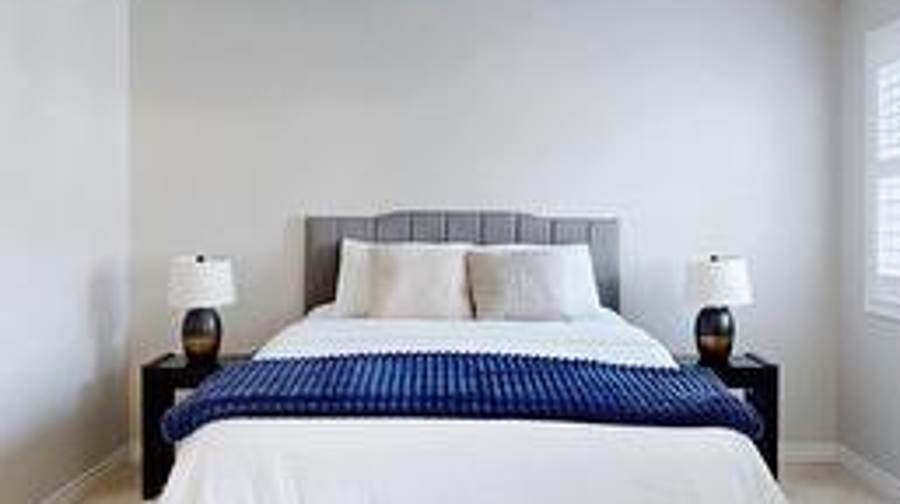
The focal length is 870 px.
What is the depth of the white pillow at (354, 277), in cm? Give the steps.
Edges: (358, 240), (349, 317)
Actual size: about 37.0 cm
Size in pixels = sqrt((358 - 349)^2 + (317 - 240)^2) = 78 px
Depth = focal length * actual size / size in pixels = 870 * 37.0 / 78 = 412.7 cm
